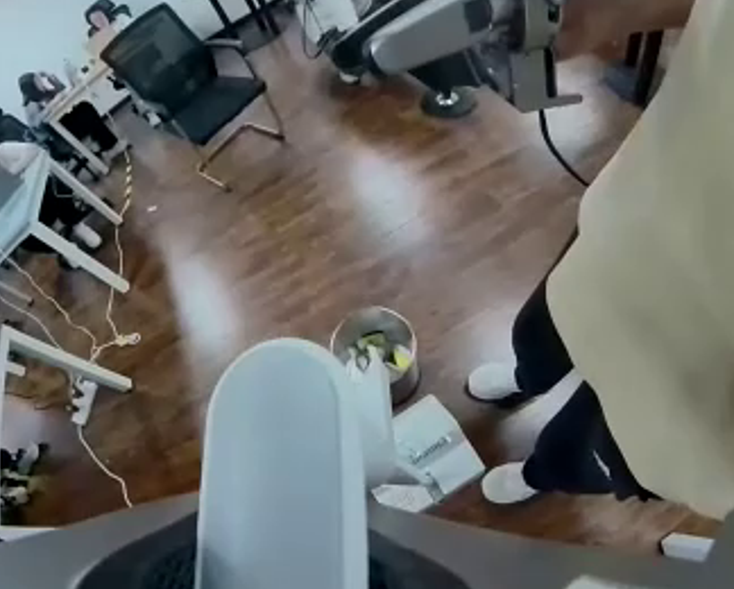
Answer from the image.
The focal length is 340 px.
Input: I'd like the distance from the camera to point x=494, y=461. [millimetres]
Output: 1016 mm.
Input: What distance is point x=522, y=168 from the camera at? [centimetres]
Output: 150.1 cm.
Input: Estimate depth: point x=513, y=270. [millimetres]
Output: 1297 mm.
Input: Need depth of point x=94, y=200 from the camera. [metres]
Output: 1.731 m.
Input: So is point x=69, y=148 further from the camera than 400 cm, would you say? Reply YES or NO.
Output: NO.
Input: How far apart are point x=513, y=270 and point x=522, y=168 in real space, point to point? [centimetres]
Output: 52.2 cm.
